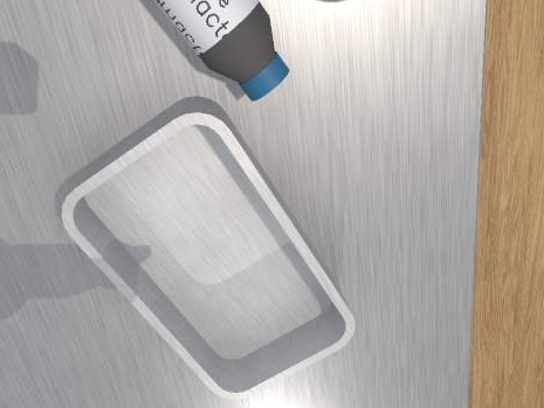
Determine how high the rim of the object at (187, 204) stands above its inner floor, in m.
0.04
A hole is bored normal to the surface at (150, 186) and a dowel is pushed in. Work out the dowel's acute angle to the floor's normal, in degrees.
0
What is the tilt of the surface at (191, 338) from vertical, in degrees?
0
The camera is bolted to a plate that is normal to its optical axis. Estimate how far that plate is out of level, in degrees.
24
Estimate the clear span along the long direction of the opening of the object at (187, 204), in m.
0.20
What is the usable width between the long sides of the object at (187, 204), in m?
0.11
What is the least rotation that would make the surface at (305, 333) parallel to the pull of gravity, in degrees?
0
